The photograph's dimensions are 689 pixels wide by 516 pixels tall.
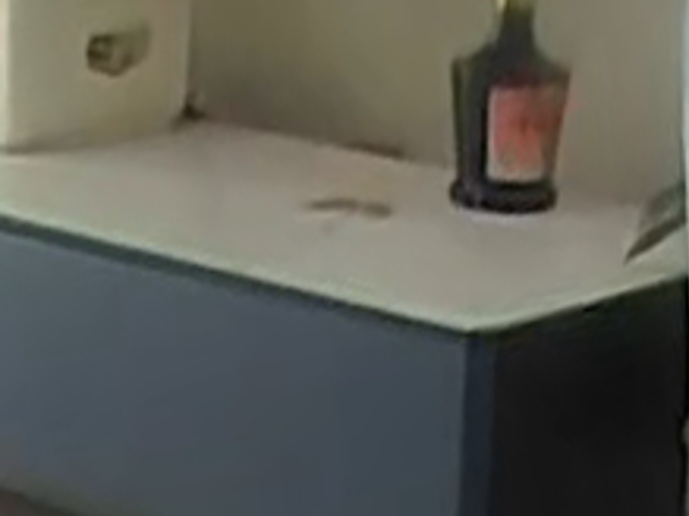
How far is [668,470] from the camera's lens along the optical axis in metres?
1.66

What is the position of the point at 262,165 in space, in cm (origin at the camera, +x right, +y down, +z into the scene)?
(-7.5, -8.6, 212.7)

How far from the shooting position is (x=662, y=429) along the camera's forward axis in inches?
64.89

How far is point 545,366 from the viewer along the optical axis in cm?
154.2

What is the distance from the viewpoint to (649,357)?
5.264 feet

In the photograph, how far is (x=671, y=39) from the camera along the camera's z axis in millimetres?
2036

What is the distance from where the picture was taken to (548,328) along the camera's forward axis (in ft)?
5.01

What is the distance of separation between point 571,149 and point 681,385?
33.2cm

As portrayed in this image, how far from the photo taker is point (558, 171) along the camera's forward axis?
1.88 meters

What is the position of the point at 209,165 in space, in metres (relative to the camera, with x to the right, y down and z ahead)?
(-0.123, -0.084, 2.089)

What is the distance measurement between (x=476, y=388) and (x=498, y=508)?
113mm

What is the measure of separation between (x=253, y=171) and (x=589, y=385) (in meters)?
0.62

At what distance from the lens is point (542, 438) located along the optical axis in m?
1.57

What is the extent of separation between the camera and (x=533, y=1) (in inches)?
72.27

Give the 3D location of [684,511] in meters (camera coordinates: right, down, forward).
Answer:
(0.244, 0.182, 1.627)
